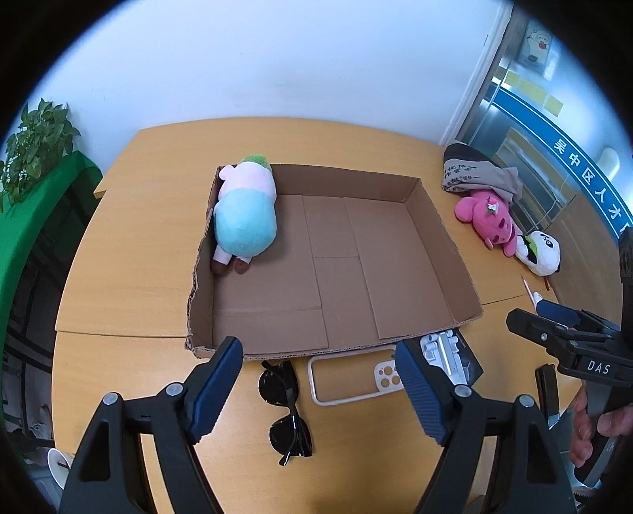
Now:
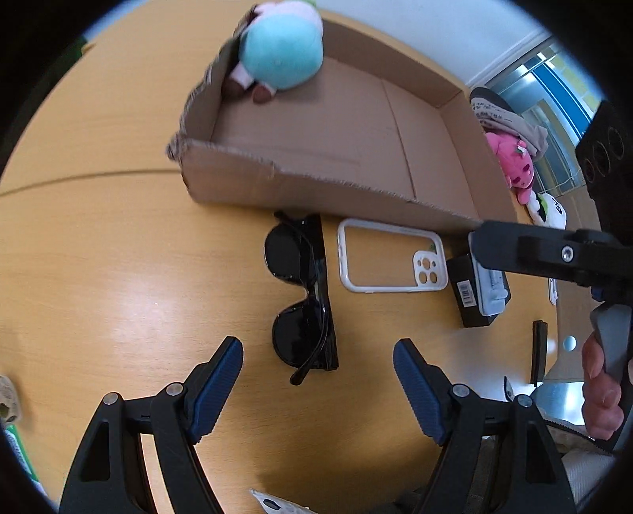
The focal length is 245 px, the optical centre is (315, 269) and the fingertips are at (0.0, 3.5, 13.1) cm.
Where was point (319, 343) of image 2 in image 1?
[295, 436]
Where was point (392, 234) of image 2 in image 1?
[355, 356]
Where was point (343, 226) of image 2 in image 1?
[311, 362]
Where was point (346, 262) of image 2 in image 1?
[314, 387]
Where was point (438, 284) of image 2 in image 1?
[400, 384]
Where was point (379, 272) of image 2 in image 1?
[343, 388]
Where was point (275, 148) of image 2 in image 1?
[257, 314]
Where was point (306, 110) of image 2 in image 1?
[276, 268]
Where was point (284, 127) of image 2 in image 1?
[261, 290]
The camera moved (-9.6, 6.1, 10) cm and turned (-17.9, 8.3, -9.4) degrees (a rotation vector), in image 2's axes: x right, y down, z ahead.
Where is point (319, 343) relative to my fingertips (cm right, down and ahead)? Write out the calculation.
In image 1: (295, 436)
Lens distortion: too large to triangulate
Depth ≈ 20.5 cm
Right of the camera ≈ 0.3 cm
Down from the camera ≈ 6.4 cm
From the fingertips = (right, down, depth) - fingertips = (0.3, 6.4, 20.5) - (0.0, 3.5, 13.1) = (0.3, 2.9, 7.4) cm
Between the fingers? no
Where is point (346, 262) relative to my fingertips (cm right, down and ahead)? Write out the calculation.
In image 1: (314, 387)
Lens distortion: small
Without the rotation = (314, 387) rotated by (17.9, -8.3, 9.4) degrees = (268, 300)
Parallax in x = 268 - 346 = -78 px
Pixels from centre = 268 - 315 = -47 px
Depth = (focal length · move right - pixels from centre · move ahead) / parallax = (245 · (-9.6) - (-47) · 10) / (-78) = (-2352 - (-470)) / (-78) = -1882 / (-78) = 24.1 cm
Right of the camera = (x - centre x) · depth / focal length = (346 - 315) · 24.1 / 245 = 3.0 cm
Down from the camera = (y - centre y) · depth / focal length = (262 - 269) · 24.1 / 245 = -0.7 cm
From the fingertips = (right, down, depth) - fingertips = (3.0, -0.7, 24.1) - (0.0, 3.5, 13.1) = (3.0, -4.2, 11.0) cm
Between the fingers? no
